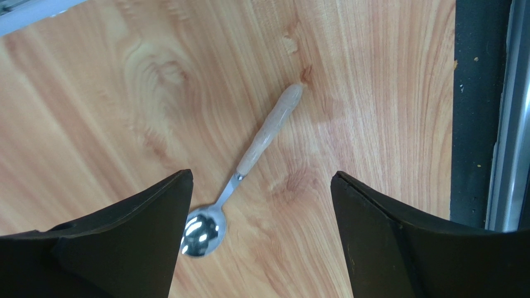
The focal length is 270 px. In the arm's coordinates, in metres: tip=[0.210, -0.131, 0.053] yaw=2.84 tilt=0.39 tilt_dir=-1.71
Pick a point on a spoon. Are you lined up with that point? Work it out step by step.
Spoon: at (271, 127)
Going straight down, the gripper lands at: (265, 142)
Offset right in the image ≈ 0.004 m
Offset up in the image ≈ 0.012 m
Image right, in the arm's axes = (cos(yaw), sin(yaw)) = (cos(2.84), sin(2.84)) = (-0.955, 0.297)
Image up, in the arm's axes = (-sin(yaw), cos(yaw)) = (-0.297, -0.955)
Move = offset right * image right + offset up * image up = 0.004 * (-0.955, 0.297) + 0.012 * (-0.297, -0.955) = (-0.007, -0.010) m
Goal = tip + move = (0.210, -0.131) + (-0.007, -0.010) = (0.203, -0.141) m
Distance to move = sqrt((-0.007)^2 + (-0.010)^2) = 0.012 m
Lined up (within 0.02 m)? 0.012 < 0.02, so yes
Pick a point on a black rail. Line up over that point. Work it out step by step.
Black rail: at (482, 111)
Going straight down, the gripper lands at: (265, 142)
Offset right in the image ≈ 0.140 m
Offset up in the image ≈ 0.024 m
Image right, in the arm's axes = (cos(yaw), sin(yaw)) = (cos(2.84), sin(2.84)) = (-0.955, 0.297)
Image up, in the arm's axes = (-sin(yaw), cos(yaw)) = (-0.297, -0.955)
Move = offset right * image right + offset up * image up = 0.140 * (-0.955, 0.297) + 0.024 * (-0.297, -0.955) = (-0.141, 0.019) m
Goal = tip + move = (0.210, -0.131) + (-0.141, 0.019) = (0.069, -0.112) m
Distance to move = sqrt((-0.141)^2 + 0.019^2) = 0.142 m
Already lined up (within 0.02 m)? 0.142 >= 0.02, so no
